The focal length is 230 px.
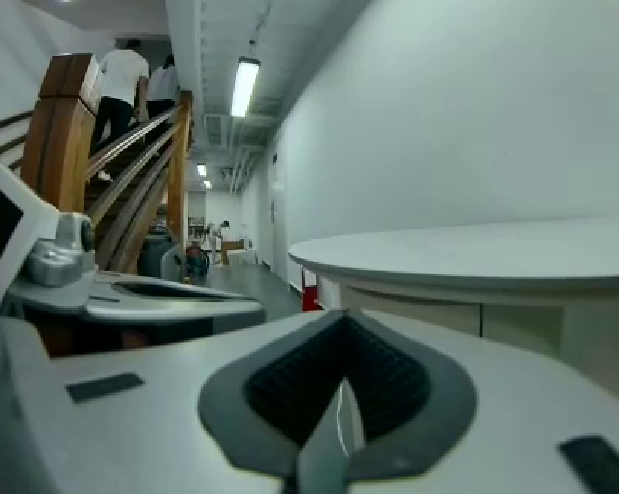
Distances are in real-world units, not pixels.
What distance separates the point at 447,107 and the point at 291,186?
196.8 cm

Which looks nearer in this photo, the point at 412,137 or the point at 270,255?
the point at 412,137

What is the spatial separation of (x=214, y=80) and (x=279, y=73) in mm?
840

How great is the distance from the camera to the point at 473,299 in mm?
145

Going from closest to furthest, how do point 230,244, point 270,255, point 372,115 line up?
1. point 372,115
2. point 270,255
3. point 230,244

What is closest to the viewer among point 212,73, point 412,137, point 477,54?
point 477,54

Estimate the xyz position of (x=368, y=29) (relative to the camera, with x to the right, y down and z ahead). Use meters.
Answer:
(0.312, -1.304, 0.975)

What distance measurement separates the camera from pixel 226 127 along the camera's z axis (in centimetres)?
325.2

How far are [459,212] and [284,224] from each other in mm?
2334

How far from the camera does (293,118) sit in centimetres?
234.0

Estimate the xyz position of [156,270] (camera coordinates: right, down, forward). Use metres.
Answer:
(-1.213, 0.225, 1.751)

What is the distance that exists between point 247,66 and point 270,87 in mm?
944

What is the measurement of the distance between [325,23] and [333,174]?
146.7cm

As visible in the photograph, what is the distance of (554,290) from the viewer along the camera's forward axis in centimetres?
9.3

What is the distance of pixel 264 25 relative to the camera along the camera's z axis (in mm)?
1473

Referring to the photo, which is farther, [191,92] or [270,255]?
[270,255]

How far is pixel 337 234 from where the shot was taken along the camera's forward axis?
158.8cm

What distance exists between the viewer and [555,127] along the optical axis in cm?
33.7

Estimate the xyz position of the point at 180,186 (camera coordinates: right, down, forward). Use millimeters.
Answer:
(-1413, -594, 2346)

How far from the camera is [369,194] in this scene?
1.19 meters

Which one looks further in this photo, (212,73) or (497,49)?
(212,73)

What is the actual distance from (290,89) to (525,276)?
10.053 ft

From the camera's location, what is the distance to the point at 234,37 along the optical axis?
5.361ft
